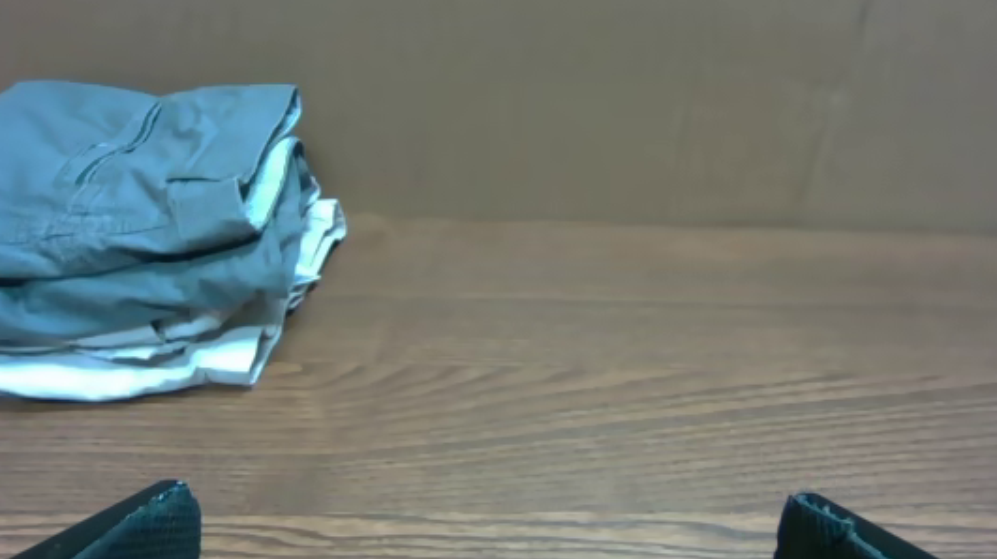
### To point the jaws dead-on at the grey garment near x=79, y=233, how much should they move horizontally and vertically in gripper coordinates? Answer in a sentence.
It's 23.0 cm to the left and 4.2 cm down.

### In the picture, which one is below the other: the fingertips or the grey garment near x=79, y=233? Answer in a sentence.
In the picture, the fingertips are below the grey garment near x=79, y=233.

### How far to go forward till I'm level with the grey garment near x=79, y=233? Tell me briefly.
Looks like 24.9 cm.

